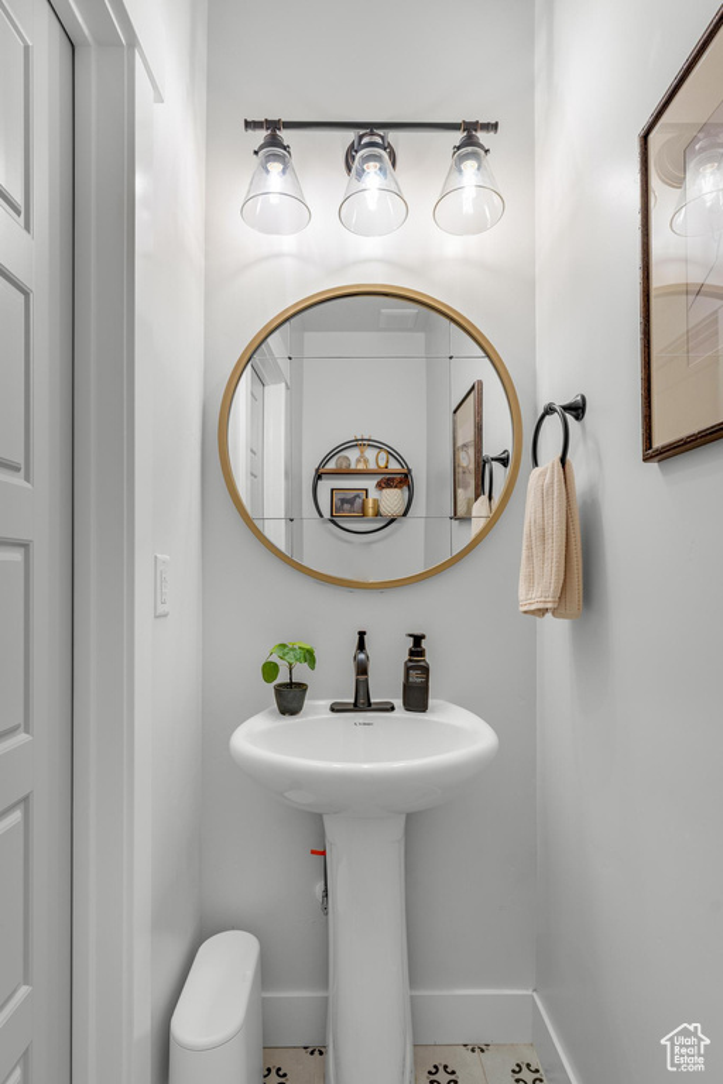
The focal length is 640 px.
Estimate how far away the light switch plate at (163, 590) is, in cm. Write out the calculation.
Edges: (162, 554), (162, 617)
True size ≈ 12.1 cm
Apparent size = 617 − 554 = 63 px
Distance from the camera = focal length × true size ÷ apparent size = 640 × 12.1 ÷ 63 = 122.9 cm
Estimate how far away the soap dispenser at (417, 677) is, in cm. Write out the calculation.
Edges: (418, 633), (414, 713)
True size ≈ 19.0 cm
Apparent size = √((418 − 414)² + (713 − 633)²) = 80 px
Distance from the camera = focal length × true size ÷ apparent size = 640 × 19.0 ÷ 80 = 152.0 cm
